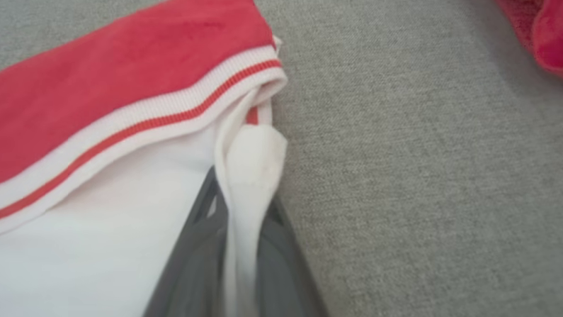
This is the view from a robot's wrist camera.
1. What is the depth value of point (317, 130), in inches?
4.9 inches
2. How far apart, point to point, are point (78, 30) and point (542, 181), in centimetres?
20.0 centimetres
